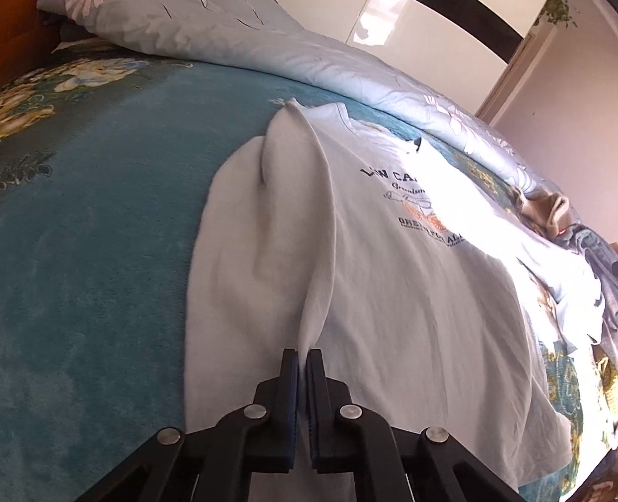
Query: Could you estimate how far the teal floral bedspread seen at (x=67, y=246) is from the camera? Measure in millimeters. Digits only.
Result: 126
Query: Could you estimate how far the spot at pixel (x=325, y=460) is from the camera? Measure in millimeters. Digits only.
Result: 58
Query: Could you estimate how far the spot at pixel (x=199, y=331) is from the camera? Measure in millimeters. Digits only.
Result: 126
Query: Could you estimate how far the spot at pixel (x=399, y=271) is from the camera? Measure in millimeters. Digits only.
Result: 196
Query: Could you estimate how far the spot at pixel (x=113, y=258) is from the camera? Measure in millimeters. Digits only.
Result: 135
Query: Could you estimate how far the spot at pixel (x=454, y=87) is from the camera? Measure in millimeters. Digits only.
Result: 1498
